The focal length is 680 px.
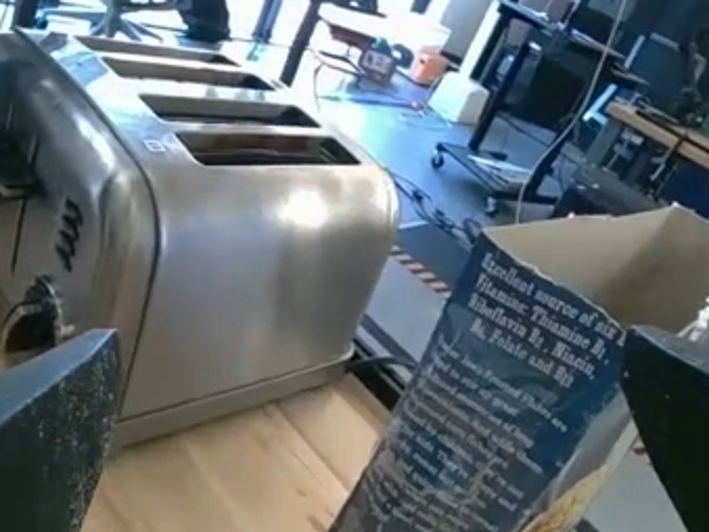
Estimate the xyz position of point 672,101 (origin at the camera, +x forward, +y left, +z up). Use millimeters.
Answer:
(3191, -1465, 763)

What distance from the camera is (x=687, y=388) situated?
94 millimetres

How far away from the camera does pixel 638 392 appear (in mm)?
106

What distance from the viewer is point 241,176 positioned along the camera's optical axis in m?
0.397

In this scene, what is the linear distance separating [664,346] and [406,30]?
5.447m

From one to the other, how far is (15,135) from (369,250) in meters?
0.250

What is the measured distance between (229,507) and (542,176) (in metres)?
3.644

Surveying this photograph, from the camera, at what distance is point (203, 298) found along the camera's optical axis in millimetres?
398

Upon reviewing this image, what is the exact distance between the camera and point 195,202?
37.1cm

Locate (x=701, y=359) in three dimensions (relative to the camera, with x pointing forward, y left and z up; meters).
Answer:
(0.094, -0.046, -0.012)

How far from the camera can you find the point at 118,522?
15.32 inches

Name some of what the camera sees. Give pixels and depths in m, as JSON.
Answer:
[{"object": "cereal container", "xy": [500, 428], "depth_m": 0.248}, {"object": "toaster", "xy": [174, 260], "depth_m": 0.367}]

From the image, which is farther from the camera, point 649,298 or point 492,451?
point 649,298

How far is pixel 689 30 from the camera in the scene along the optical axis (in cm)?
341.5

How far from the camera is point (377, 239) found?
49.0 centimetres

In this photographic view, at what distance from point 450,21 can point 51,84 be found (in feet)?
17.422

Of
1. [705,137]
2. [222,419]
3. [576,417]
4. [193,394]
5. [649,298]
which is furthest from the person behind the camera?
[705,137]

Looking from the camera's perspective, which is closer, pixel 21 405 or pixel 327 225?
pixel 21 405
